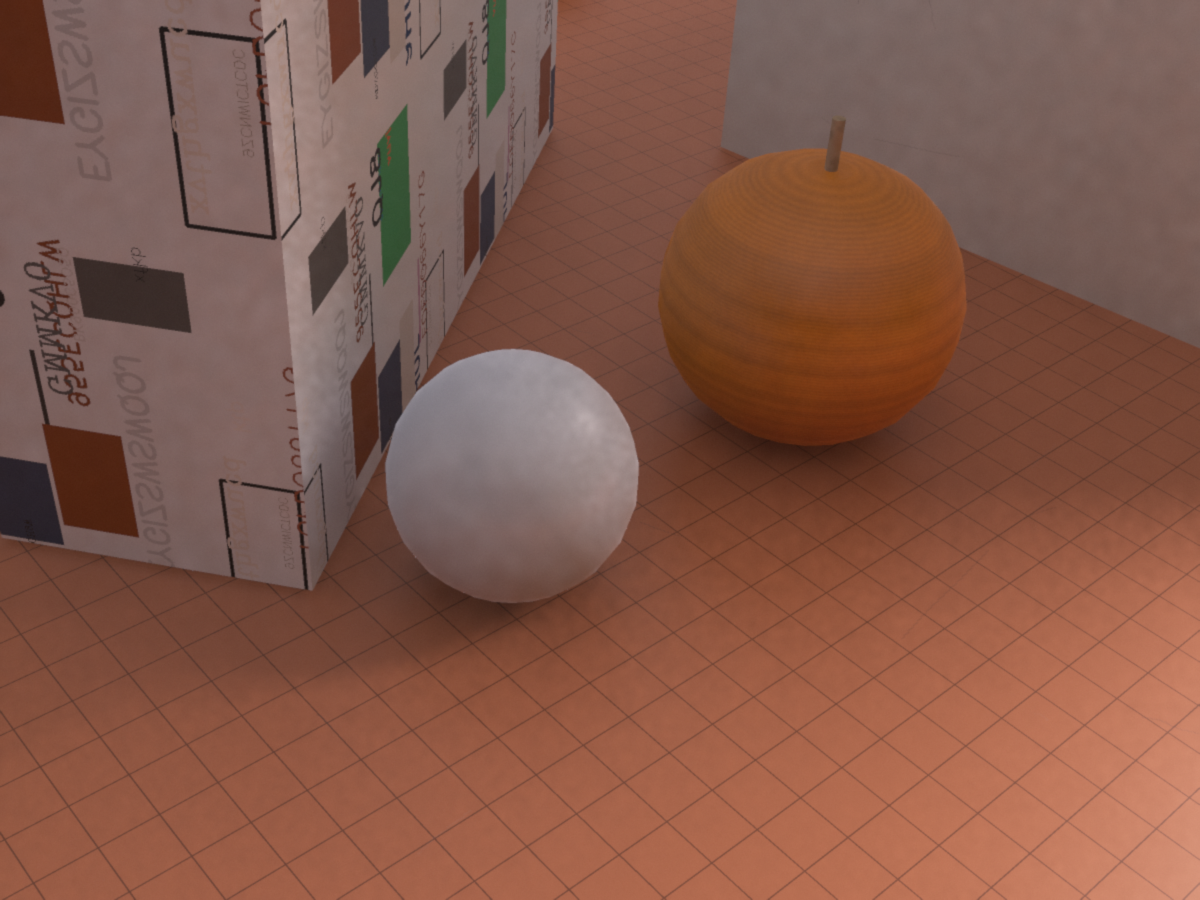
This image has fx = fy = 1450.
Question: The spot at [632, 133] or the spot at [540, 509], farther from camera?
Answer: the spot at [632, 133]

Question: Is the spot at [993, 666] or the spot at [301, 33] the nearer one?
Answer: the spot at [301, 33]

Question: Given the spot at [1114, 143] and the spot at [1132, 782], return the one farther from the camera.
Answer: the spot at [1114, 143]

Question: Compute the norm of the vector from the spot at [993, 666] to the ball near [512, 476]. Use centimeters. A rough figure will do.
Answer: approx. 9 centimeters

Question: Estimate, in the real 3D scene, the distance from the spot at [102, 334] to the spot at [301, 33]. Use centimeters. A rough figure will do.
Answer: approx. 6 centimeters

Question: Guess how far the ball near [512, 476] is from the lens. Use centimeters. A rough figure will do.
Answer: approx. 22 centimeters

